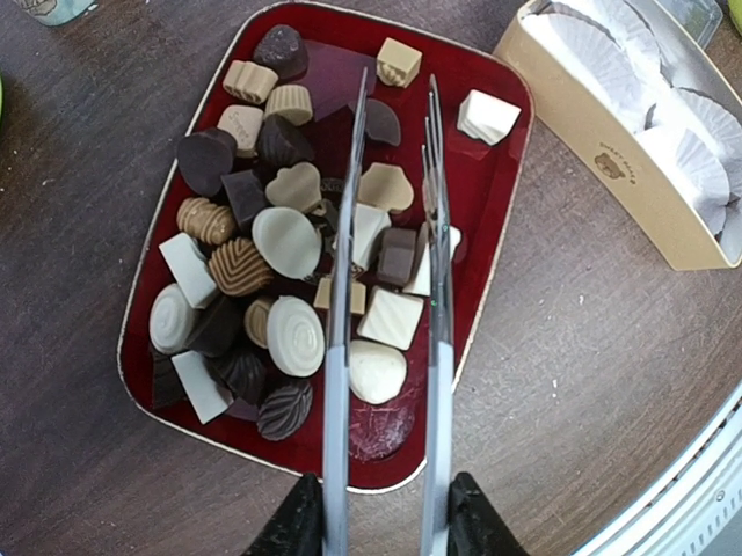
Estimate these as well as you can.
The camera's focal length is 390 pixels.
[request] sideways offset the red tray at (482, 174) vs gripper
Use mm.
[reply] 53 mm to the right.
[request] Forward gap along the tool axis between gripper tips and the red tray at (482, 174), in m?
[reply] 0.146 m.
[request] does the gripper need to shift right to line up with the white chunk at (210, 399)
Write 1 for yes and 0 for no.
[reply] 0
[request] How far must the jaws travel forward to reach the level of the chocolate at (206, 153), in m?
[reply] 0.113 m.
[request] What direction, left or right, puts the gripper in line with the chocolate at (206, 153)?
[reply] Left.
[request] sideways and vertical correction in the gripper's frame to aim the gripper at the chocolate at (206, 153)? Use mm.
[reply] 85 mm to the left, then 77 mm up.
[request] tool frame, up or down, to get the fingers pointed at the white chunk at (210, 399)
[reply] Down.
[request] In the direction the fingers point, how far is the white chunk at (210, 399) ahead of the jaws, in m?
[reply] 0.071 m.
